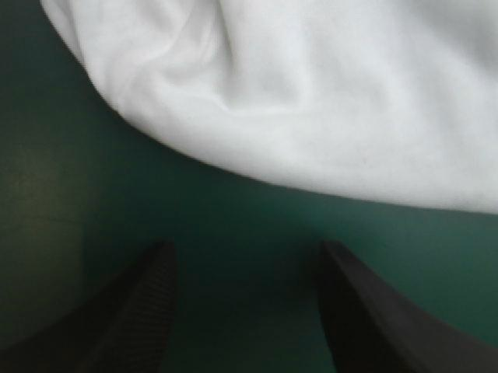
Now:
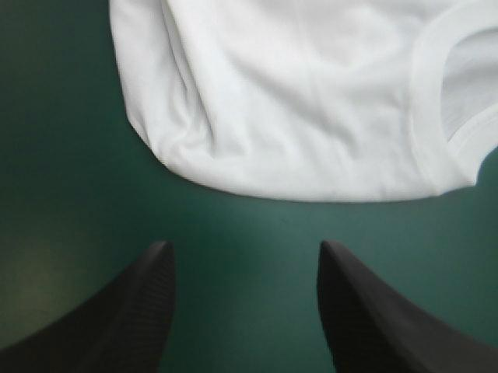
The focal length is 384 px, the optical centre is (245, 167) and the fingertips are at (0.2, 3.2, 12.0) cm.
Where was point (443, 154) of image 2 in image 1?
out of view
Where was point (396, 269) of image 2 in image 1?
out of view
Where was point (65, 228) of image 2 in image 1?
out of view
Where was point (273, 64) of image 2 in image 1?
out of view
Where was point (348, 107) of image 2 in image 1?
out of view
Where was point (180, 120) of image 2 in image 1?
[161, 17]
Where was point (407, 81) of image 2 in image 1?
out of view
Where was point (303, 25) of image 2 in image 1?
out of view
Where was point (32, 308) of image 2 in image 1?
out of view
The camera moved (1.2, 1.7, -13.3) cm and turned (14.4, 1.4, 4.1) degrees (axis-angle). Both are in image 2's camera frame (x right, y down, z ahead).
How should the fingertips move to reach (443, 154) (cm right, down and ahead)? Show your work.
In image 1: out of view, so can't triangulate
Depth by eye: about 25.6 cm
Right of the camera: about 13.0 cm
Down from the camera: about -0.9 cm
Offset = (right, down, depth) - fingertips = (13.0, -0.9, 25.6) - (0.2, 3.2, 12.0) = (12.8, -4.1, 13.6) cm
Is that point where the fingertips would close? no
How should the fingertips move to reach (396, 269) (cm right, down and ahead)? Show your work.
In image 1: out of view, so can't triangulate
Depth by eye: about 25.3 cm
Right of the camera: about 9.8 cm
Down from the camera: about 6.7 cm
Offset = (right, down, depth) - fingertips = (9.8, 6.7, 25.3) - (0.2, 3.2, 12.0) = (9.6, 3.5, 13.3) cm
Is that point where the fingertips would close? no
